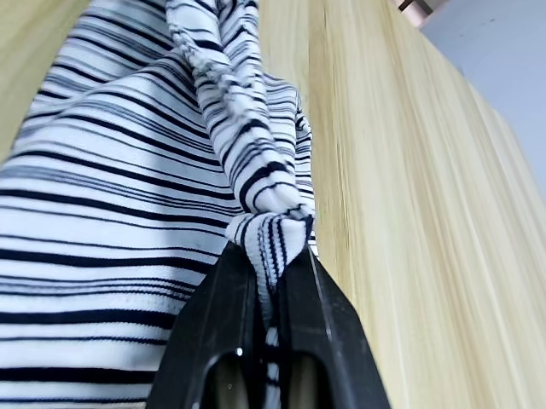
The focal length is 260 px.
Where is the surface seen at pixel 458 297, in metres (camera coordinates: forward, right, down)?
(0.257, 0.185, 0.078)

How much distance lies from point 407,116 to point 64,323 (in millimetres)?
413

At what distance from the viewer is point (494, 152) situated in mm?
538

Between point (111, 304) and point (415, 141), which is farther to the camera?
point (415, 141)

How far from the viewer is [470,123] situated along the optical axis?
51.7cm

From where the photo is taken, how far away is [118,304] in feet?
0.292

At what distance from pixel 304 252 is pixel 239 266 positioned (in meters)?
0.018

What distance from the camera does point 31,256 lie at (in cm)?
8.6

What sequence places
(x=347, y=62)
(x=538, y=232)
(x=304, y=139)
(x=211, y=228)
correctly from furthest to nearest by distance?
(x=538, y=232)
(x=347, y=62)
(x=304, y=139)
(x=211, y=228)

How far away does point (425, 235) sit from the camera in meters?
0.268

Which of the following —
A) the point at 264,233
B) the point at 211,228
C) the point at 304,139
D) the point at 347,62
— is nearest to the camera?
the point at 264,233

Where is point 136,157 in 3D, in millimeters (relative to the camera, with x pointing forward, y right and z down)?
(115, -60, -27)

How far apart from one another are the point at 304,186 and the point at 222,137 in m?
0.105

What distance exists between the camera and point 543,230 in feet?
1.730

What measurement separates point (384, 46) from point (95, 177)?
1.546 feet

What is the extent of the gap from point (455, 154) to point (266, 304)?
1.509ft

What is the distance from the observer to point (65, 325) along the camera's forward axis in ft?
0.276

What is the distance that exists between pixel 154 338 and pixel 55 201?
6.1cm

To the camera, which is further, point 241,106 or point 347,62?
point 347,62

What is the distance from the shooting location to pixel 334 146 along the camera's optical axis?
0.786 ft

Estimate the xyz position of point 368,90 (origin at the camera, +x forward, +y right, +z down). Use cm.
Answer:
(32.2, 12.0, -15.9)

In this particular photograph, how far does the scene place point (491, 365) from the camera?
9.58 inches
